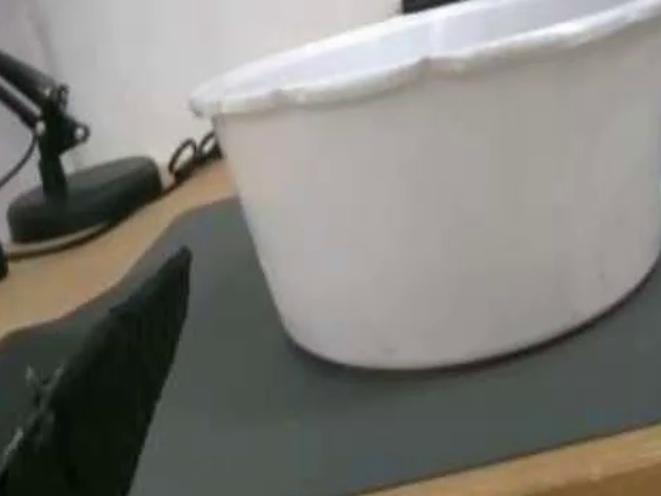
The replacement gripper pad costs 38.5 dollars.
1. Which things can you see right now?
I can see a white tub, a grey mat, the black base and lower arm of what looks like a desk lamp, a black cable and part of my dark gripper.
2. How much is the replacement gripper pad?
38.5 dollars
3. Distance from camera: which is greater, the spot at [346, 429] or the spot at [343, 24]?
spot at [343, 24]
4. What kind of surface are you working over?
It is a light wooden tabletop partly covered by a dark grey mat.
5. Which of these is closer to the viewer: the spot at [350, 266] or the spot at [196, 394]?
spot at [350, 266]
6. From this vantage point, how far off is the bowl at [461, 184], in meters?
0.241
7. Estimate the distance between the camera and the spot at [91, 191]. Give it in meters.
0.680
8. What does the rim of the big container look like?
Uneven and wavy
